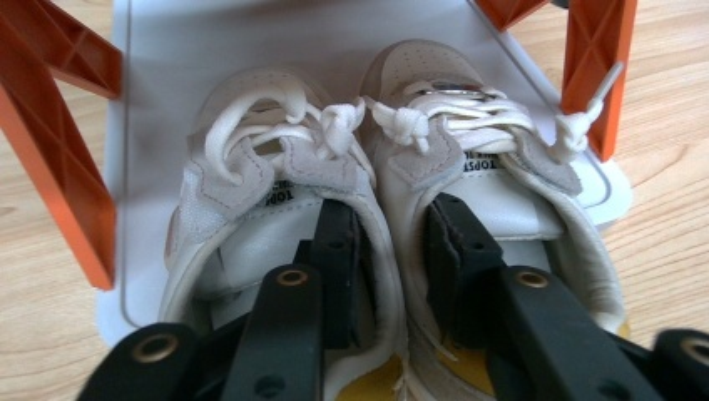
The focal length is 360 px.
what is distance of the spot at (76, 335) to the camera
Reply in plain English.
The range from the camera to the spot at (76, 335) is 14.5 cm.
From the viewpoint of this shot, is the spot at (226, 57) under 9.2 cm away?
No
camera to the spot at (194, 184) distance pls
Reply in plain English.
From where the picture was taken, the spot at (194, 184) is about 9.5 cm away.
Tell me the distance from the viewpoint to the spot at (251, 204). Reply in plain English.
The spot at (251, 204) sits 9.1 cm from the camera.
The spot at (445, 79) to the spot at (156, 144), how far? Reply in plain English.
Going straight from the spot at (445, 79) to the spot at (156, 144) covers 14.3 cm.
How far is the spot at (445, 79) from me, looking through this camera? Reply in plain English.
Relative to the camera, the spot at (445, 79) sits at a depth of 14.8 cm.
